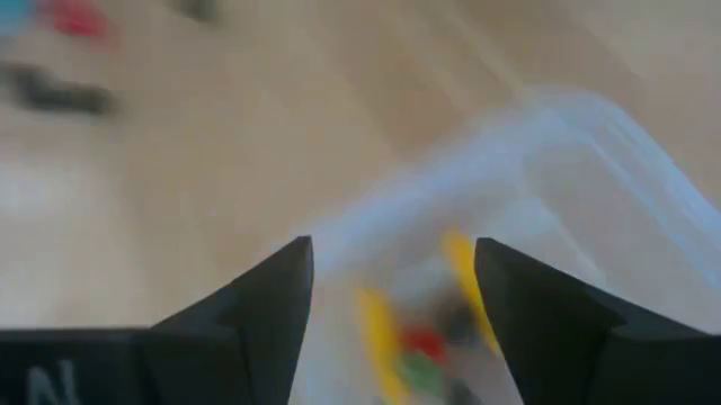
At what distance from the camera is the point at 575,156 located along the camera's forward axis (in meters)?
0.207

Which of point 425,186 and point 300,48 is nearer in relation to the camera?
point 425,186

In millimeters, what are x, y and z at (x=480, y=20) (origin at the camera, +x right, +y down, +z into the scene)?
(81, -121, 242)

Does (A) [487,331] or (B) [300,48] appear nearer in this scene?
(A) [487,331]

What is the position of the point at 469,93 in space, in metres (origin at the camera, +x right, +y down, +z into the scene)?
(0.070, -0.068, 0.231)

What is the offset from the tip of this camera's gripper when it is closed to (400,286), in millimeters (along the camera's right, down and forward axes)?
(13, 31, 103)

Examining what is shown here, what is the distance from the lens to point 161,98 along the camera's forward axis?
289mm

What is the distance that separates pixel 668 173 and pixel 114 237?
35.8cm

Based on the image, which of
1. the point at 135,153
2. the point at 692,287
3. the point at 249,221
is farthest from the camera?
the point at 135,153

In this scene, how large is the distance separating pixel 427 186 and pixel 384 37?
0.114 metres

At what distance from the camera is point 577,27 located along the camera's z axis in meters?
0.225

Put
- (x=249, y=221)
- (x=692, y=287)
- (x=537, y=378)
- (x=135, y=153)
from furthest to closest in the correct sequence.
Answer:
(x=135, y=153)
(x=249, y=221)
(x=692, y=287)
(x=537, y=378)

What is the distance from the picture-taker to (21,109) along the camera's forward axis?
32.6 centimetres

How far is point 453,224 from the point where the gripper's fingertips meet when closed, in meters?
0.113

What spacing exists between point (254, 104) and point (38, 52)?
247 mm

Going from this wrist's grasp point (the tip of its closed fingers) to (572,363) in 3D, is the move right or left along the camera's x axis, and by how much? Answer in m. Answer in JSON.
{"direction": "right", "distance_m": 0.028}

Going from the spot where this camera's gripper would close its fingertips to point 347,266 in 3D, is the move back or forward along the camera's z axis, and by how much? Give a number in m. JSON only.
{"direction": "forward", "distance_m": 0.113}

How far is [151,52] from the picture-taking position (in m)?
0.306

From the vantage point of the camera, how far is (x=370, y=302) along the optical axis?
0.700ft

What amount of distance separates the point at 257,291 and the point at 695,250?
220 millimetres

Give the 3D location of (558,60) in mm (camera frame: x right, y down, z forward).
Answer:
(123, -87, 223)

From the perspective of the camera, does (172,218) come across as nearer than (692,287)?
No

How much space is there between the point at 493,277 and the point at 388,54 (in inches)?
7.93

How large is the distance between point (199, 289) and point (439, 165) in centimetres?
17.6

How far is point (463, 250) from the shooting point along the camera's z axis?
0.208m

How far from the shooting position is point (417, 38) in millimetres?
249

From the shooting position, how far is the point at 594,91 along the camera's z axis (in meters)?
0.213
